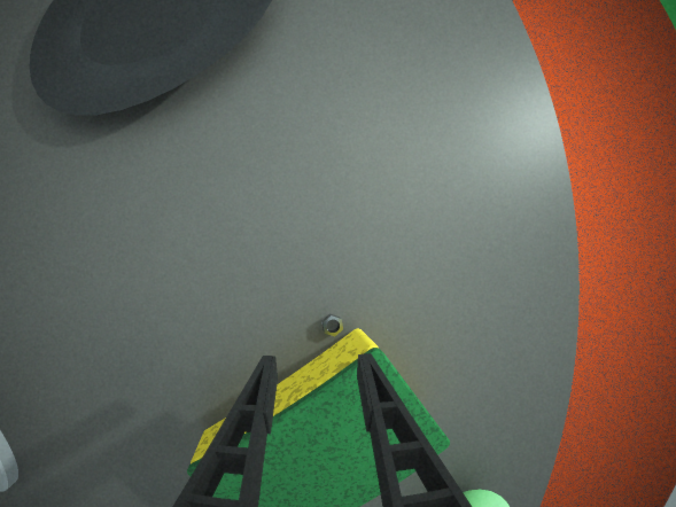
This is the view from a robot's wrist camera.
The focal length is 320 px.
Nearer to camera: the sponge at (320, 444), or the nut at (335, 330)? The sponge.
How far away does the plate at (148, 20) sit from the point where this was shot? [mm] 134 millimeters.
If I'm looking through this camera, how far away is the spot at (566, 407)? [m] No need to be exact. 0.19 meters.
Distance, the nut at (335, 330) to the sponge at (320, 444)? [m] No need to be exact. 0.06 meters.
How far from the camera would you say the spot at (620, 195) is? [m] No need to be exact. 0.97 meters.
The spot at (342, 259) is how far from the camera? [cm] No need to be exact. 16 centimeters.
